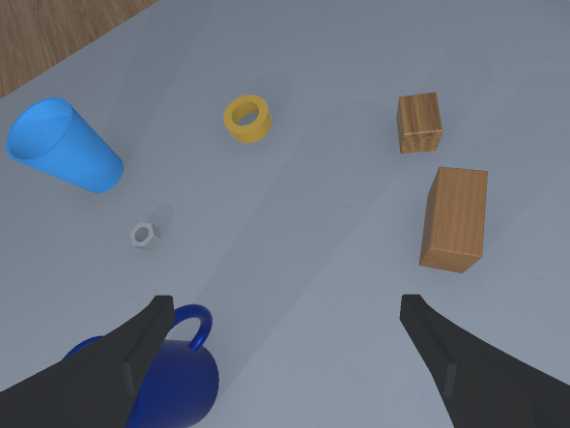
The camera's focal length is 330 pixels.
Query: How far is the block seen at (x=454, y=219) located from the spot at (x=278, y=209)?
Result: 6.2 inches
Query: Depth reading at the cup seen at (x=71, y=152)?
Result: 12.7 inches
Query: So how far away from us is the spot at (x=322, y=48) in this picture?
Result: 15.8 inches
